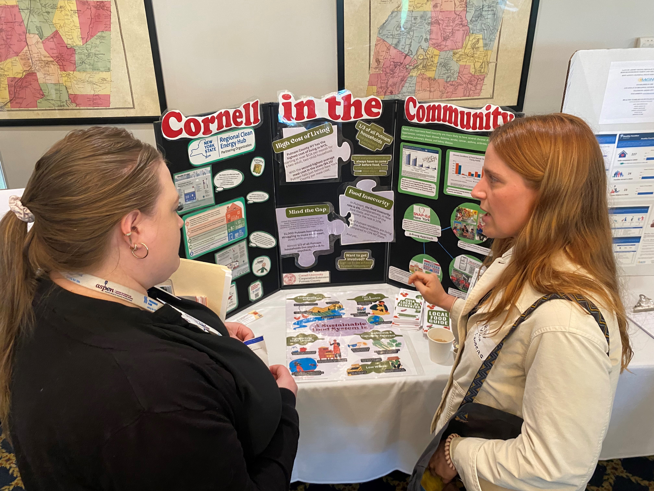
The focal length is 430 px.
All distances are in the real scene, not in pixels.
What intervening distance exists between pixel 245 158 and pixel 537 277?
3.50 feet

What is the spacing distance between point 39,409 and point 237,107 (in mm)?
1109

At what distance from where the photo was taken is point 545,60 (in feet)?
6.62

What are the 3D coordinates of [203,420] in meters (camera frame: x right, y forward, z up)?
(-0.20, 0.68, -0.28)

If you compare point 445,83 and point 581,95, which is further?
point 445,83

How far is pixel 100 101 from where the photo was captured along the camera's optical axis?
2018 millimetres

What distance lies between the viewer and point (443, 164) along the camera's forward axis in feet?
5.17

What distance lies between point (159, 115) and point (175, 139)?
822 mm

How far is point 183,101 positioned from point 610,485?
251cm

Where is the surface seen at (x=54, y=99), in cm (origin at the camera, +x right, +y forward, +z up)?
(-128, 201, 69)

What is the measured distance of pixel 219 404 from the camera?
715 mm

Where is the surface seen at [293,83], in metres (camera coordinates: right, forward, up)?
(-0.16, 2.03, 0.77)

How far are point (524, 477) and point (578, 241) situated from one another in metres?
0.49

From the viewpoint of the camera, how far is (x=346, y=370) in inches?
55.9

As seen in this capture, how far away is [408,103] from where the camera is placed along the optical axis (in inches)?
60.9

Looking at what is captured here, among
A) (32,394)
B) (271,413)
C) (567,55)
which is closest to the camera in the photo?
(32,394)

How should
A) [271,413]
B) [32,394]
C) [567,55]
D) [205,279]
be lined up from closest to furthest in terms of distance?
[32,394]
[271,413]
[205,279]
[567,55]

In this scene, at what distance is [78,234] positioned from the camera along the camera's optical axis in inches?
27.8

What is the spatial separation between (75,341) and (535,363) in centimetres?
81

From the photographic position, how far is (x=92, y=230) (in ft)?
2.33

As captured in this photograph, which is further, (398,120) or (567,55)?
(567,55)

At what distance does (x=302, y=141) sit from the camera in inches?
63.2

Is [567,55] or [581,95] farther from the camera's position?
[567,55]
